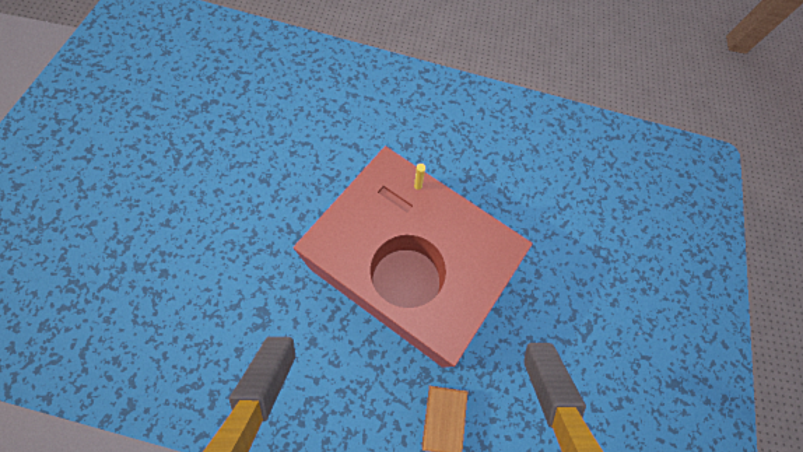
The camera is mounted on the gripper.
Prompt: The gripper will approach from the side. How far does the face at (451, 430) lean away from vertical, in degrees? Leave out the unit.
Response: 90

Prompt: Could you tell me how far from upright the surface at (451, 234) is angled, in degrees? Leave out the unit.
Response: 90

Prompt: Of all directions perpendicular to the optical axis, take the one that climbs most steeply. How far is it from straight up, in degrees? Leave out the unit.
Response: 67

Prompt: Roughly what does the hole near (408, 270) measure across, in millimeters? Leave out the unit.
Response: 52

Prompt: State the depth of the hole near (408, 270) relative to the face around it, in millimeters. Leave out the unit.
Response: 33

